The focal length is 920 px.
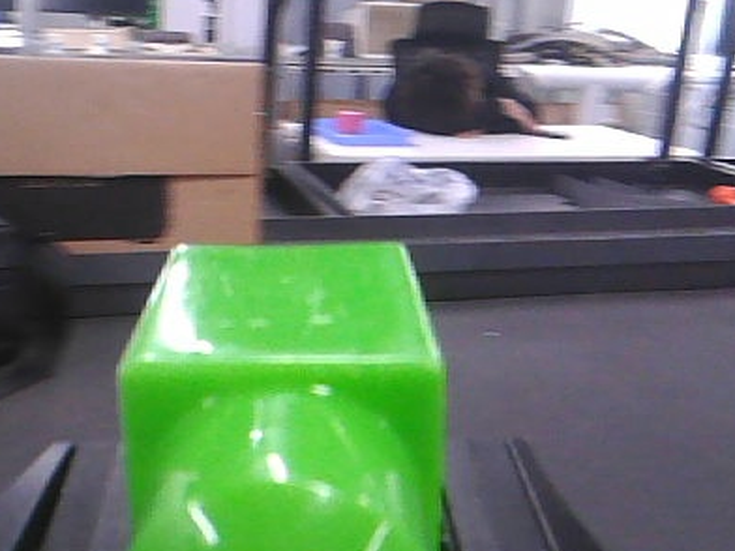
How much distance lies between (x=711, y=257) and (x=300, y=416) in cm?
125.5

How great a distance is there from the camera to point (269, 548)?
0.264ft

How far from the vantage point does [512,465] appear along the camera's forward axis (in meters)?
0.110

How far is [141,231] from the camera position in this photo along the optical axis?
99.8 cm

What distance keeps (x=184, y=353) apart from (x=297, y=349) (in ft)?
0.037

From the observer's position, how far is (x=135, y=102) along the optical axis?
959mm

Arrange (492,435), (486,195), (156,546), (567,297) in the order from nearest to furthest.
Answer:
(156,546), (492,435), (567,297), (486,195)

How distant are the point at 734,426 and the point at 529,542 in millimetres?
863

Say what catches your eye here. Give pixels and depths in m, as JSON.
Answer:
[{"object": "green block", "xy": [280, 450], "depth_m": 0.086}]

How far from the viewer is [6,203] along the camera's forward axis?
0.936m

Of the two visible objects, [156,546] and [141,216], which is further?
[141,216]

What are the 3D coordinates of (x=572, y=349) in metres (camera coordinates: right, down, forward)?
(0.220, 0.079, 1.037)

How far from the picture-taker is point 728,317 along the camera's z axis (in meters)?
1.176

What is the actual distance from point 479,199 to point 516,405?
3.776ft

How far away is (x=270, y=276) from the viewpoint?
109 mm

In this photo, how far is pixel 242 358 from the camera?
0.304ft

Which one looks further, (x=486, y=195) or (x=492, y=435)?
(x=486, y=195)

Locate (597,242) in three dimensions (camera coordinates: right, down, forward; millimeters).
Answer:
(281, -41, 1183)
